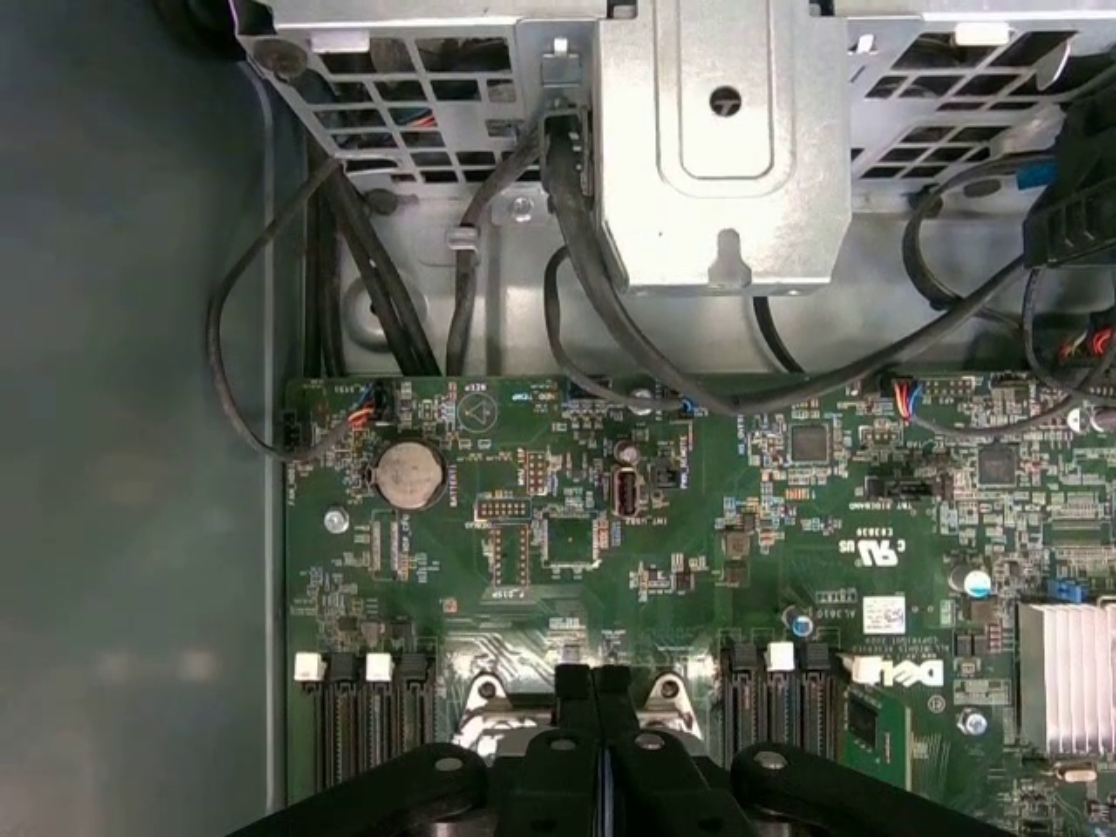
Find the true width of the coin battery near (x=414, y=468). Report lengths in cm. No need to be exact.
2 centimeters.

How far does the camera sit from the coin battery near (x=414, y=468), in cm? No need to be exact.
21 centimeters.

